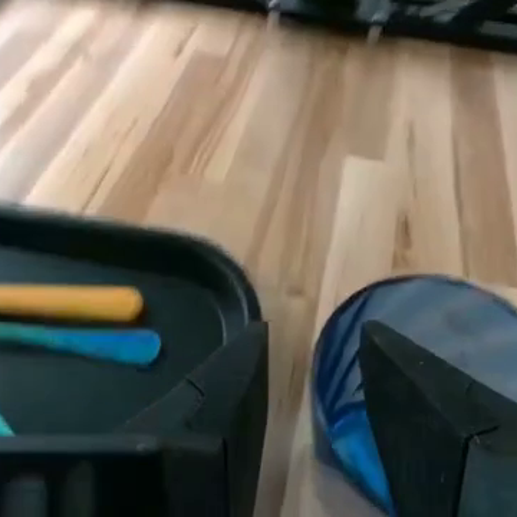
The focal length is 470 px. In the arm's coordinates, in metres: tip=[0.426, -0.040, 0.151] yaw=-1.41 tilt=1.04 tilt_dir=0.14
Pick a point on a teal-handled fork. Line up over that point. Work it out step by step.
Teal-handled fork: pixel (81, 342)
Spot straight below the gripper: (284, 501)
Gap right in the picture ~ -0.120 m
Gap up in the picture ~ 0.081 m
Picture right, in the arm's axes = (cos(yaw), sin(yaw)) = (cos(-1.41), sin(-1.41)) = (0.160, -0.987)
Picture up, in the arm's axes = (-sin(yaw), cos(yaw)) = (0.987, 0.160)
Move = gap right * picture right + gap up * picture up = -0.120 * (0.160, -0.987) + 0.081 * (0.987, 0.160) = (0.061, 0.131) m
Target = tip + move = (0.426, -0.040) + (0.061, 0.131) = (0.487, 0.091) m
Distance to move = sqrt(0.061**2 + 0.131**2) = 0.145 m
Already lined up (within 0.02 m)? 0.145 >= 0.02, so no
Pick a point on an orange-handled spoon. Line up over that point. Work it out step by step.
Orange-handled spoon: pixel (56, 300)
Spot straight below the gripper: (284, 501)
Gap right in the picture ~ -0.138 m
Gap up in the picture ~ 0.104 m
Picture right, in the arm's axes = (cos(yaw), sin(yaw)) = (cos(-1.41), sin(-1.41)) = (0.160, -0.987)
Picture up, in the arm's axes = (-sin(yaw), cos(yaw)) = (0.987, 0.160)
Move = gap right * picture right + gap up * picture up = -0.138 * (0.160, -0.987) + 0.104 * (0.987, 0.160) = (0.081, 0.153) m
Target = tip + move = (0.426, -0.040) + (0.081, 0.153) = (0.507, 0.113) m
Distance to move = sqrt(0.081**2 + 0.153**2) = 0.173 m
Already lined up (within 0.02 m)? 0.173 >= 0.02, so no
